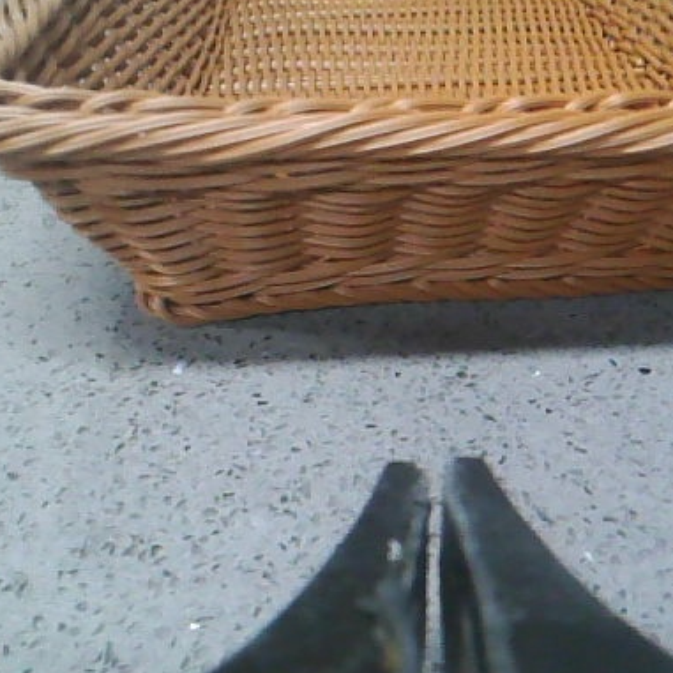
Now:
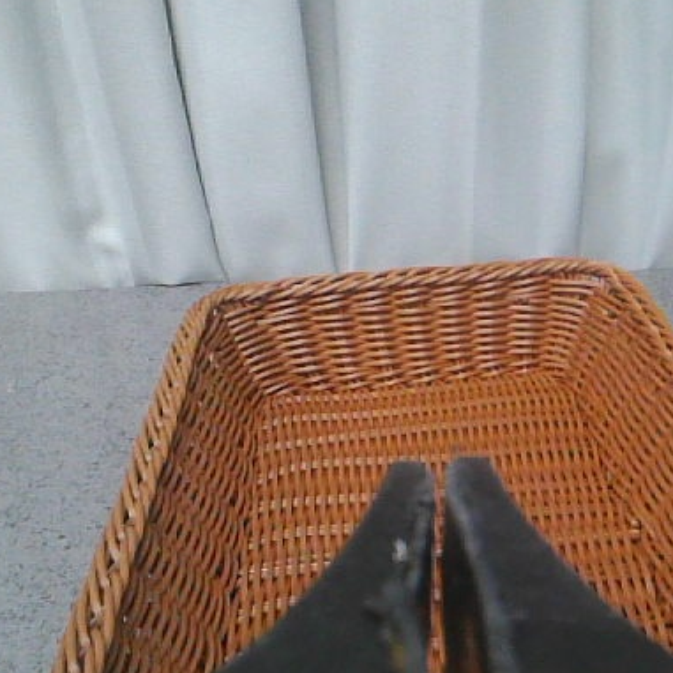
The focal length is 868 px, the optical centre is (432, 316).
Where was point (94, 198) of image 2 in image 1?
out of view
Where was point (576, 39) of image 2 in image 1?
out of view
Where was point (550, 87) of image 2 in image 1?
out of view
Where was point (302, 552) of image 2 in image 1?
[278, 79]
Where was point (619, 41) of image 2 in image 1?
out of view
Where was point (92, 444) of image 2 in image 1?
hidden
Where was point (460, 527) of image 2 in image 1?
on the gripper
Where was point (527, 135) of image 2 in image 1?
out of view
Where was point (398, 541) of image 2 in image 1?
on the gripper
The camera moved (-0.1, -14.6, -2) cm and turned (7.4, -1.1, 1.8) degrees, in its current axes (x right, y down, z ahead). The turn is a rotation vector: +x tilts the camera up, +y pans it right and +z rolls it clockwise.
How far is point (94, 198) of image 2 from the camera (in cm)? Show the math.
Same point in image 1: out of view, so can't triangulate
Depth by eye ≈ 60.4 cm
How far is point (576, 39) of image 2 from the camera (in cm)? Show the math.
Same point in image 1: out of view, so can't triangulate
Depth by eye ≈ 57.5 cm
